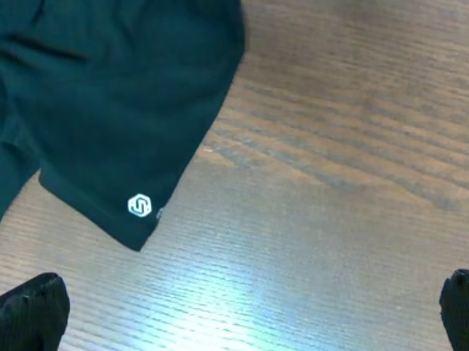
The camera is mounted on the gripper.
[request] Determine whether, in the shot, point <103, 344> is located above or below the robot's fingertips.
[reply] below
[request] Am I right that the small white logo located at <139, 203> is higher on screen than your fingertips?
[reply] yes
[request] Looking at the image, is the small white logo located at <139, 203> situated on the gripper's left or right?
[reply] left
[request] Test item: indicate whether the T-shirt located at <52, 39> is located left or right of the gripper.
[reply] left
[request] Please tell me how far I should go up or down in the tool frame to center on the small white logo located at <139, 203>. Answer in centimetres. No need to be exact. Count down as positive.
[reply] 10
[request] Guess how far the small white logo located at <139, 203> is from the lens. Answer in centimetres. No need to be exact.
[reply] 31
